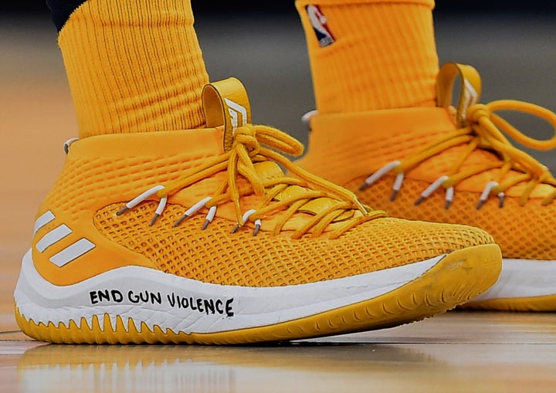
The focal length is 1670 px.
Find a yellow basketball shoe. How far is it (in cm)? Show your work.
Position in the image: (227, 245)
Opposite edges: (38, 233), (497, 260)
Span in the image = √((497 − 38)² + (260 − 233)²) = 460 px
Actual span ≈ 29.6 cm
Distance = focal length × actual span ÷ span in the image = 1670 × 29.6 ÷ 460 = 107.5 cm
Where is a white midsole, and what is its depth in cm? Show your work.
Position in the image: (196, 294)
Opposite edges: (17, 303), (440, 257)
Span in the image = √((440 − 17)² + (303 − 257)²) = 425 px
Actual span ≈ 27.0 cm
Distance = focal length × actual span ÷ span in the image = 1670 × 27.0 ÷ 425 = 106.1 cm
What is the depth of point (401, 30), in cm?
134.1
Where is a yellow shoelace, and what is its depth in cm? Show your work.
Position in the image: (266, 189)
Opposite edges: (133, 198), (384, 212)
Span in the image = √((384 − 133)² + (212 − 198)²) = 251 px
Actual span ≈ 16.2 cm
Distance = focal length × actual span ÷ span in the image = 1670 × 16.2 ÷ 251 = 107.8 cm
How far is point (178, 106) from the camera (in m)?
1.124
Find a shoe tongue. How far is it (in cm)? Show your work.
Position in the image: (239, 115)
Opposite edges: (205, 86), (333, 220)
Span in the image = √((333 − 205)² + (220 − 86)²) = 185 px
Actual span ≈ 12.1 cm
Distance = focal length × actual span ÷ span in the image = 1670 × 12.1 ÷ 185 = 109.2 cm
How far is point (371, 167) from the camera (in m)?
1.325
